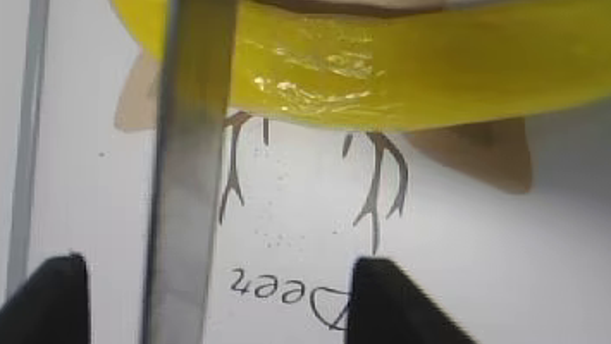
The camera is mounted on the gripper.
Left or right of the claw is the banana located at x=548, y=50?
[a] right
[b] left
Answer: a
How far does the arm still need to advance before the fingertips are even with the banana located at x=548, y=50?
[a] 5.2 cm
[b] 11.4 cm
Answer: b
